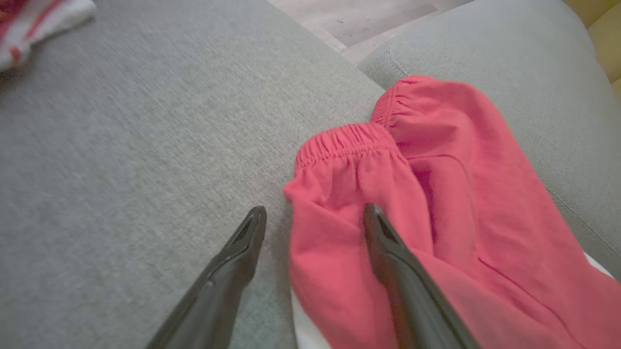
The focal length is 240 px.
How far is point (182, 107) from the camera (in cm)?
13.1
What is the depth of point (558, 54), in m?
0.528
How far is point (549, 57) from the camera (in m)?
0.477
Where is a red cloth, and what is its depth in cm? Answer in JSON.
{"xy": [432, 163], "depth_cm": 12.0}
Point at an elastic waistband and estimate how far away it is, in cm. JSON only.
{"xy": [348, 139], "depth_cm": 11.4}
